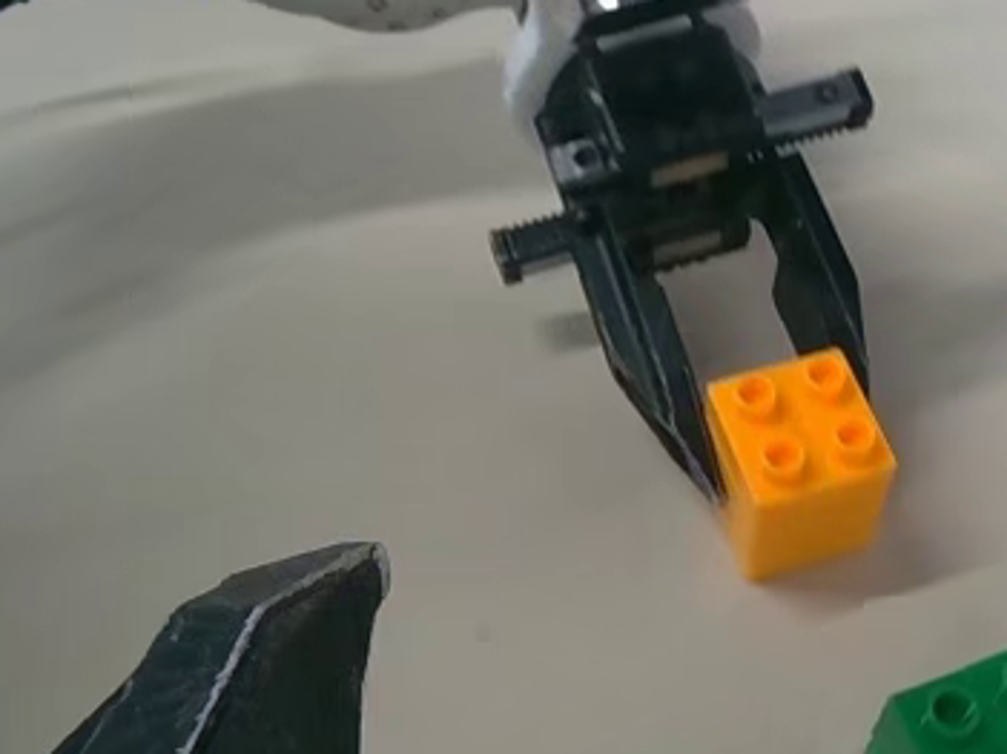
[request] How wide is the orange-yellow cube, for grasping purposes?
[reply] ~3.3 cm
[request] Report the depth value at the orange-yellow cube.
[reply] ~23.0 cm
